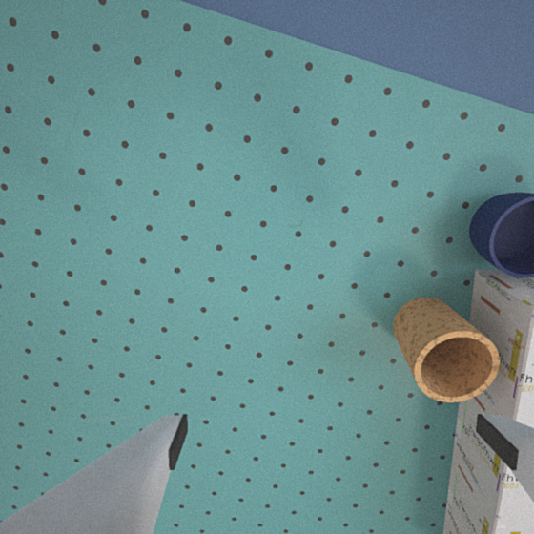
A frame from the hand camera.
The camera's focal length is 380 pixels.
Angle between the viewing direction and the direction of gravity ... 19°
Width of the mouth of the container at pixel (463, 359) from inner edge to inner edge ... 2.9 cm
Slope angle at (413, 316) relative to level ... 87°
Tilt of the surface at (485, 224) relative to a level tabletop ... 88°
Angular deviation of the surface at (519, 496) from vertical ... 90°
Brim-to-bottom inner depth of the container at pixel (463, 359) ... 3.4 cm
